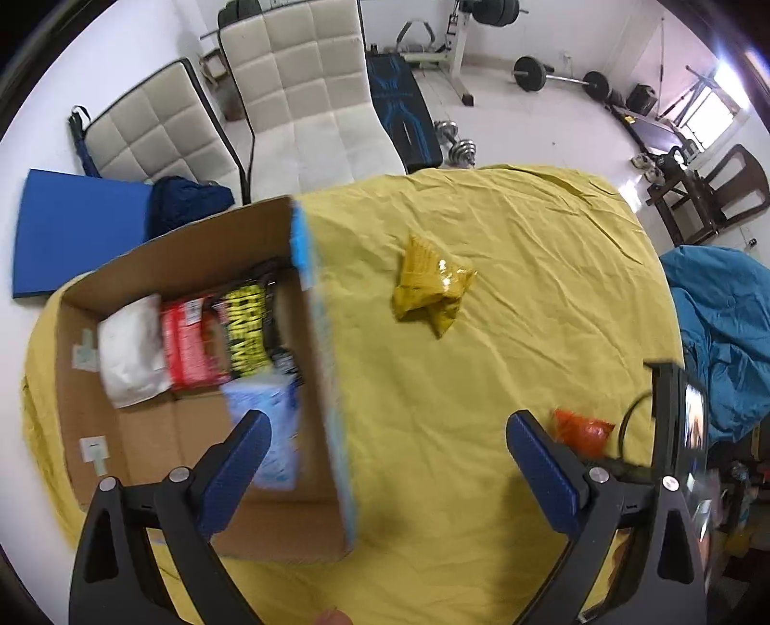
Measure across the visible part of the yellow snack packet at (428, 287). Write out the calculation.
Real size ~ 6.4 cm
Opposite edges: (398, 274), (461, 303)
Apparent size = sqrt((461 - 398)**2 + (303 - 274)**2) = 69 px
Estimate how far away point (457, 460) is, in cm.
25.5
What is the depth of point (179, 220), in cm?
58.4
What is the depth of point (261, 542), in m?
0.159
